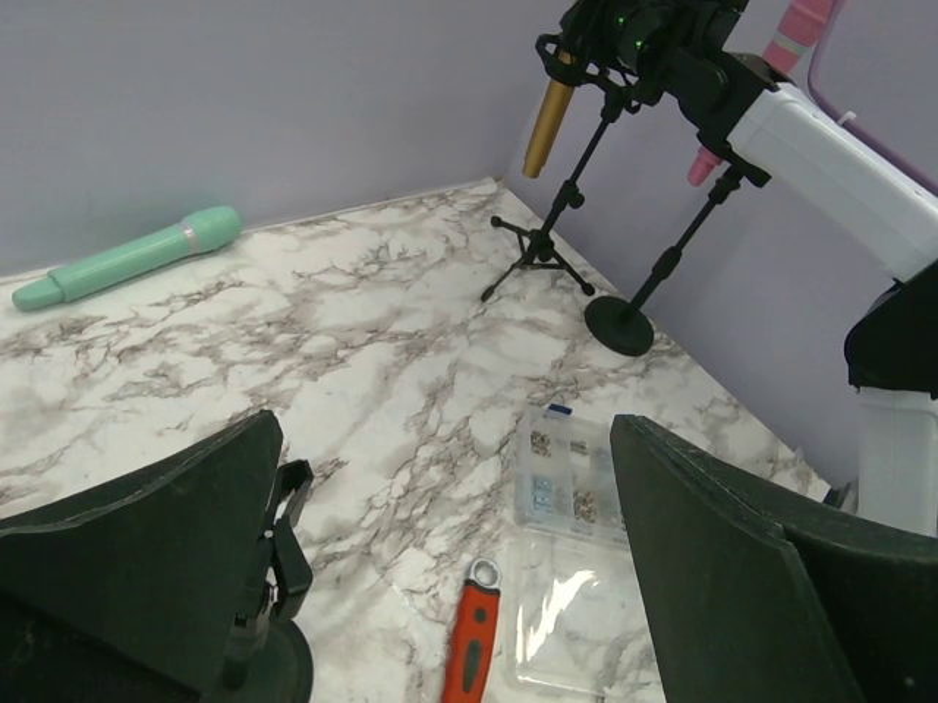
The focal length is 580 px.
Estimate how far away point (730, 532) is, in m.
0.082
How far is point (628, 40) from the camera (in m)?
0.509
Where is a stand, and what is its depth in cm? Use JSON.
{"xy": [617, 321], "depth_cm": 84.3}
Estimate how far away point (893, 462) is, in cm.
46.6
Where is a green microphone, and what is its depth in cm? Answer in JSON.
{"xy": [213, 227], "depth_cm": 63.9}
